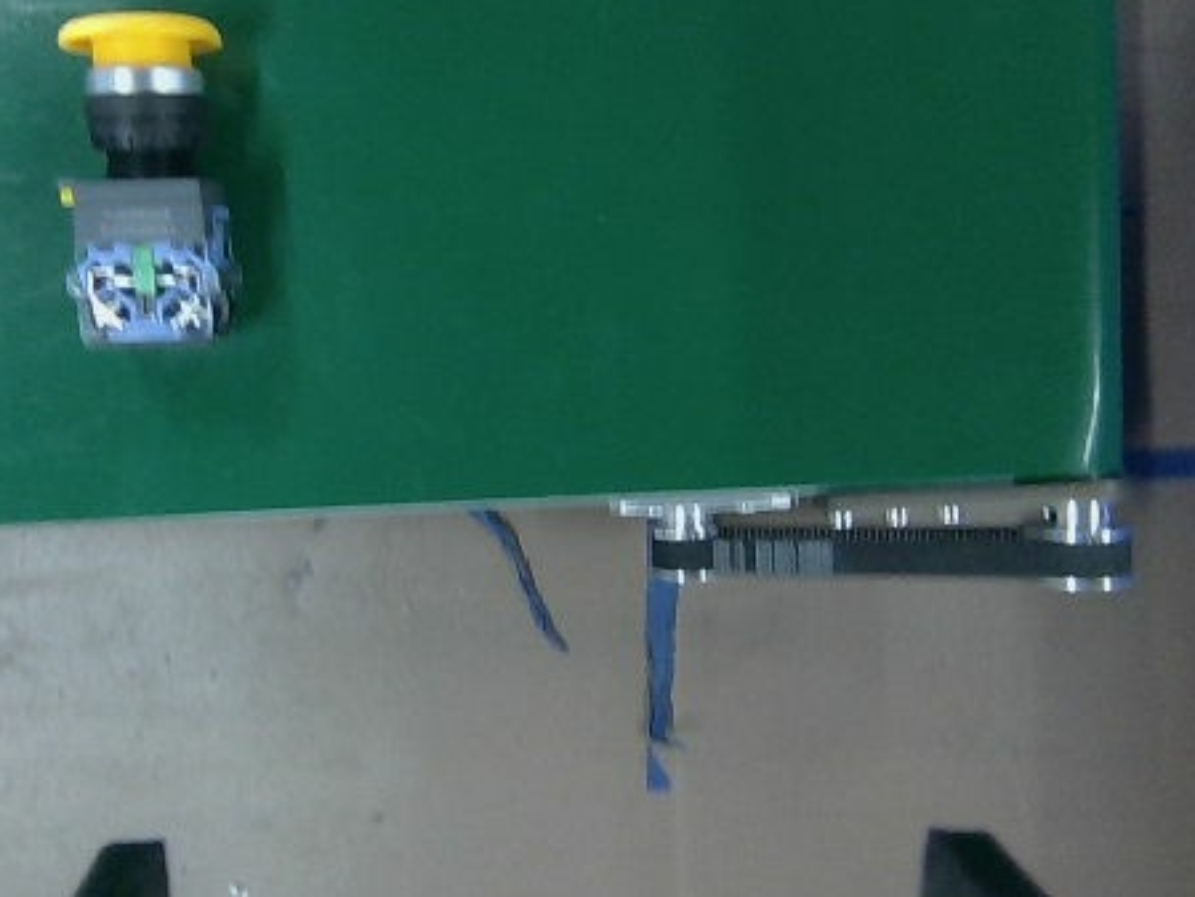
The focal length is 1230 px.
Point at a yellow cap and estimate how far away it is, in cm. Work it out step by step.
Pixel: (131, 38)
Opposite edges: (59, 38), (219, 38)
Size in pixels = 219 - 59 = 160 px
Real size ≈ 4.0 cm
Distance = focal length · real size / size in pixels = 1230 · 4.0 / 160 = 30.8 cm
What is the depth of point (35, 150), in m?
0.330
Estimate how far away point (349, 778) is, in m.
0.409
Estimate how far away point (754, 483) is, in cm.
32.4
